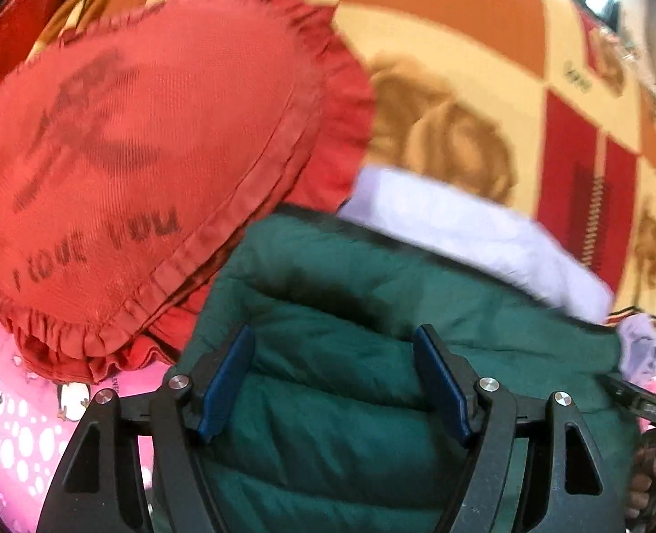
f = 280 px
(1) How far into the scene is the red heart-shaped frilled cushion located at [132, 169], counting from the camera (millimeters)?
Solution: About 124 mm.
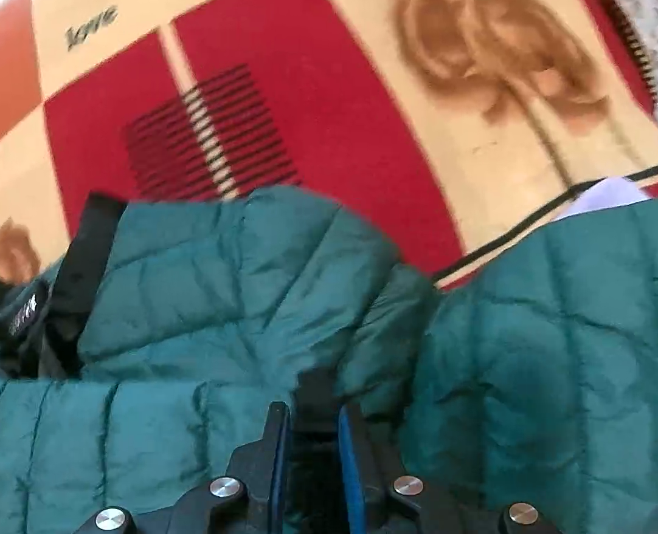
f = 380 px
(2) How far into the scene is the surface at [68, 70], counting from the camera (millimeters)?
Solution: About 255 mm.
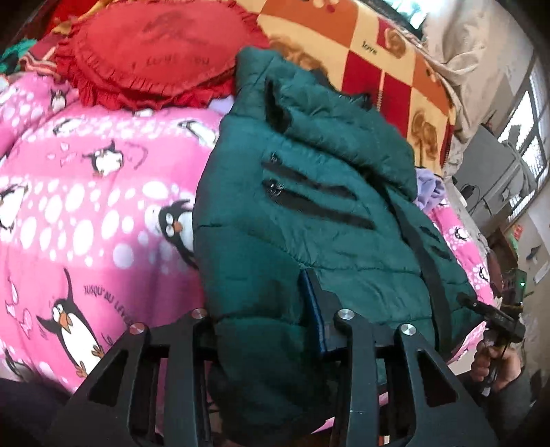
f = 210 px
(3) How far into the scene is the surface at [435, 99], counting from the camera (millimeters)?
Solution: About 515 mm.
